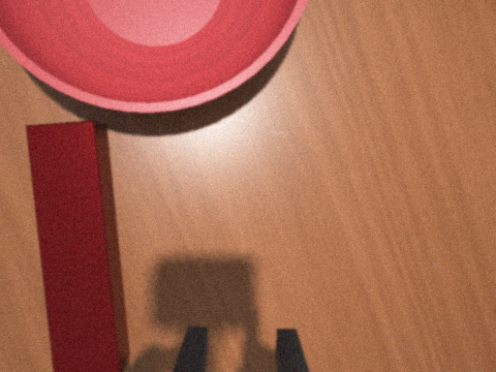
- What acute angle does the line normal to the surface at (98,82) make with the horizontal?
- 40°
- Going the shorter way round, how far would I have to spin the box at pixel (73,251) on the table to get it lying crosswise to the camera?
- 85°
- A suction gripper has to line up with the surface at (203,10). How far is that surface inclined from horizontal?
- 0°
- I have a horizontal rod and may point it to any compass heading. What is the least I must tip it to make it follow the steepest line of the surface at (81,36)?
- 33°
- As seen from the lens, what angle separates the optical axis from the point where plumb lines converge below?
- 7°
